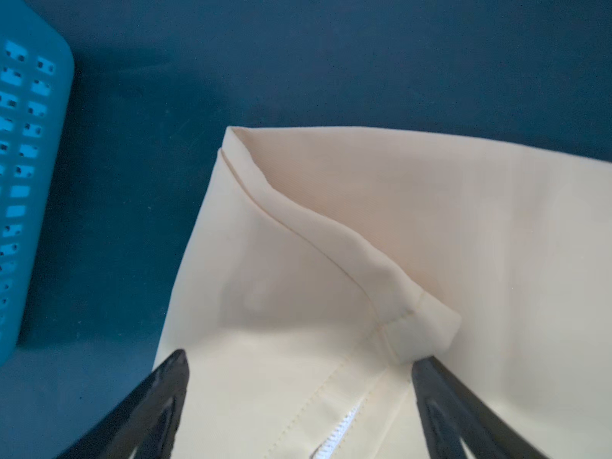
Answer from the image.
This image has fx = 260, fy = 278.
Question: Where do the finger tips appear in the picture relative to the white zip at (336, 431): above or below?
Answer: above

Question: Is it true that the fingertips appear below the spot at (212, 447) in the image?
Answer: no

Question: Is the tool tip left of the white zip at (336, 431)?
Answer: yes

